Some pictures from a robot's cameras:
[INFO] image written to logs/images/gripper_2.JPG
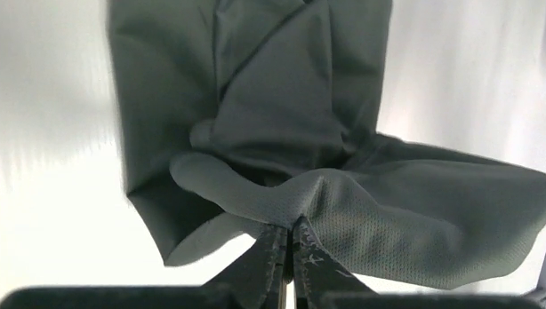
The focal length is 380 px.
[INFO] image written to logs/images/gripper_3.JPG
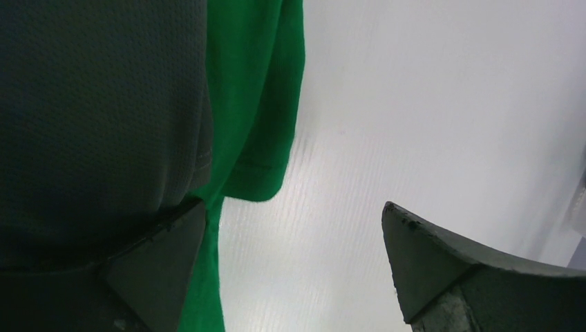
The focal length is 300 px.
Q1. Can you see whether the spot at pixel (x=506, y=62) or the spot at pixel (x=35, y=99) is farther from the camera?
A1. spot at pixel (x=506, y=62)

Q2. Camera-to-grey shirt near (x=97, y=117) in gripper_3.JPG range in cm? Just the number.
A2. 8.4

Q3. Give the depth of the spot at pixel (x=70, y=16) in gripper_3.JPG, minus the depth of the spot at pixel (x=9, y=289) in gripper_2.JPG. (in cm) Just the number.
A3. -16.5

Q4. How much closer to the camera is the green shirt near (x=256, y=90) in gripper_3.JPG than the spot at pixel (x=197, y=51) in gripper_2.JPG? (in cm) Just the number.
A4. 11.6

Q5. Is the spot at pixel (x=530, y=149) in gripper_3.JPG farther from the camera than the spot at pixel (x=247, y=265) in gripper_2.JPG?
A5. Yes

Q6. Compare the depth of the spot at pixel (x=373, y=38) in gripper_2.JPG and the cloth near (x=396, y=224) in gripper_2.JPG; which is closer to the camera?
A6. cloth near (x=396, y=224) in gripper_2.JPG

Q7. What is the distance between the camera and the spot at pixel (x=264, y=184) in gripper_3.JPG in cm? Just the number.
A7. 16.7

